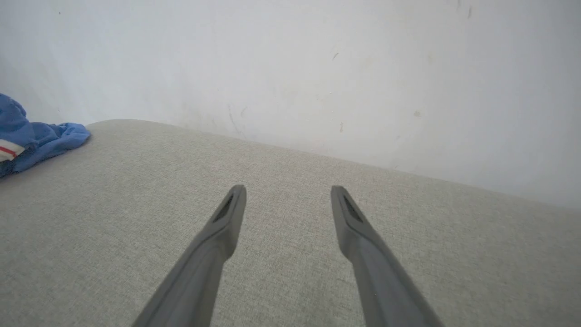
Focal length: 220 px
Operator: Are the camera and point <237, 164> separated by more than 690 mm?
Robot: nope
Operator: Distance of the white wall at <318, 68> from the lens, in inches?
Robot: about 15.4 in
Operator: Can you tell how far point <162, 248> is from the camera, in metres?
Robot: about 0.178 m
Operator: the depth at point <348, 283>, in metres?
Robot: about 0.156 m
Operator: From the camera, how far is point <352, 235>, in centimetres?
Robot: about 8.0 cm
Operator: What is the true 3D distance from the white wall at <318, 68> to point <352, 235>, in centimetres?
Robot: about 36.8 cm
